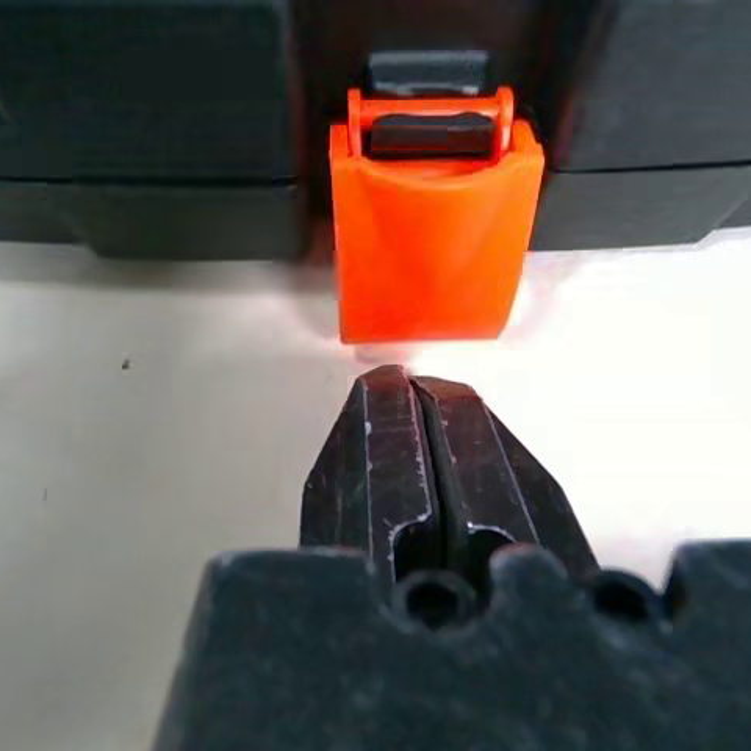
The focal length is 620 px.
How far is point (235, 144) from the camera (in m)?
0.08
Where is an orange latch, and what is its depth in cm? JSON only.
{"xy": [429, 230], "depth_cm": 8.3}
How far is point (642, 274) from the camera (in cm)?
11.3
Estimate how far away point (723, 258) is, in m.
0.11
